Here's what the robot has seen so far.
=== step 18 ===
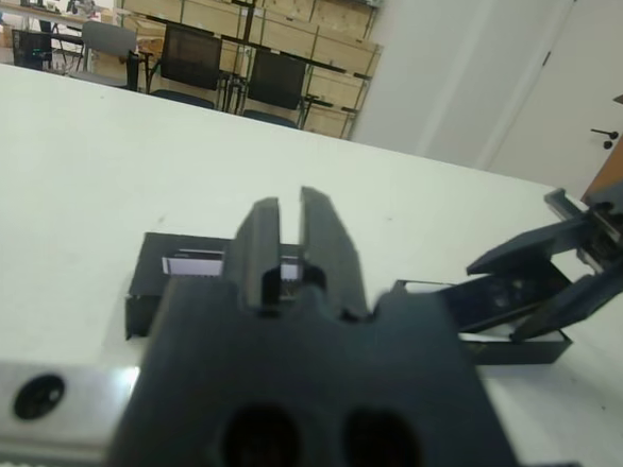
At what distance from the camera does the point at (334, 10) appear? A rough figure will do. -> 2.4 metres.
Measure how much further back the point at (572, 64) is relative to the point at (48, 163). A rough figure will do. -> 1.9 metres.
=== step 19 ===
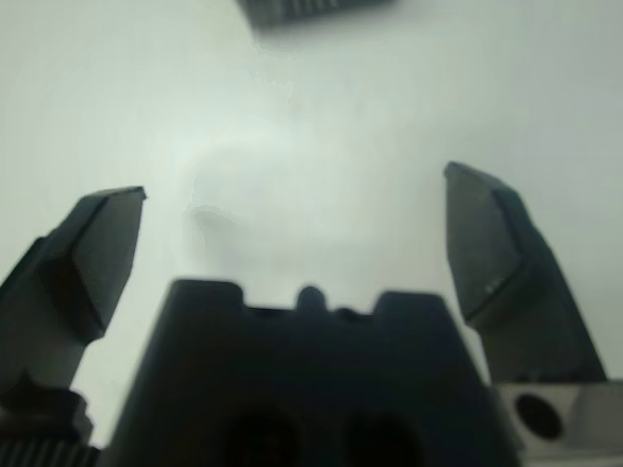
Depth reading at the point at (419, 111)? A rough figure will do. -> 0.1 metres.
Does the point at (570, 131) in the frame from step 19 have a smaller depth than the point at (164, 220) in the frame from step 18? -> Yes.
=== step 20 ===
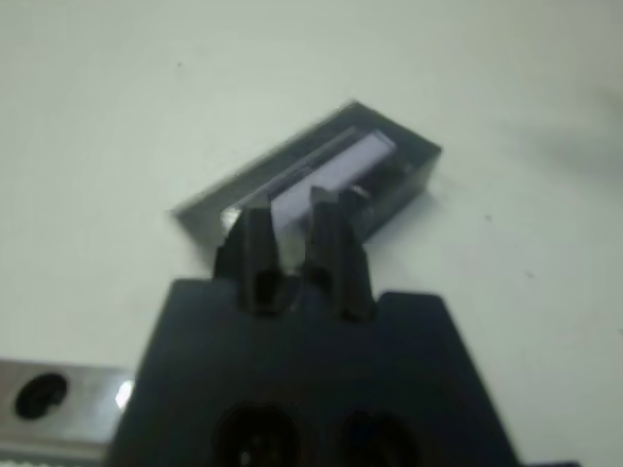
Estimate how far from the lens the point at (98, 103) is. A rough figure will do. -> 0.2 metres.
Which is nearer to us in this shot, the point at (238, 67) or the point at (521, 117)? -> The point at (521, 117).
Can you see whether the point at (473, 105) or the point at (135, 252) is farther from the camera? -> The point at (473, 105).
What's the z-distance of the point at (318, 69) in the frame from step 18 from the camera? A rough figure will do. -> 2.3 metres.
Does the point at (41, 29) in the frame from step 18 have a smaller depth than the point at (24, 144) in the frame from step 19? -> No.
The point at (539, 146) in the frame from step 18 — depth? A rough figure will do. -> 2.3 metres.
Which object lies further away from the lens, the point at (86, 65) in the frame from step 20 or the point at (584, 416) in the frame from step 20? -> The point at (86, 65) in the frame from step 20.
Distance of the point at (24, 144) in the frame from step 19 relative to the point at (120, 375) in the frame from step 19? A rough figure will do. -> 0.1 metres.
